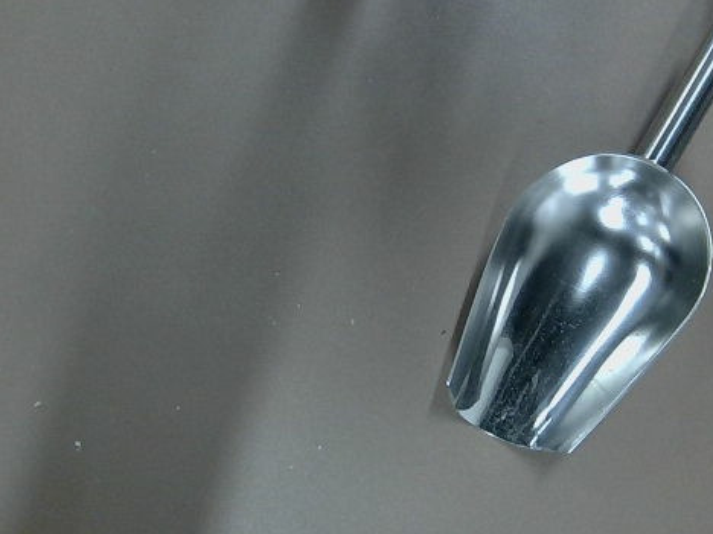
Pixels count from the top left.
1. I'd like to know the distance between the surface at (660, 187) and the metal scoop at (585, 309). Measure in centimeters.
Approx. 6.4 centimeters
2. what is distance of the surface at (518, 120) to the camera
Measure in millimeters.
Approx. 355 millimeters
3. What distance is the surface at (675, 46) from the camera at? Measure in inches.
Approx. 14.1 inches
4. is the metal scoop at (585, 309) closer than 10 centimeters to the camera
No
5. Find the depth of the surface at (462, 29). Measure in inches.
Approx. 14.0 inches
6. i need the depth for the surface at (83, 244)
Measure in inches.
Approx. 13.6 inches
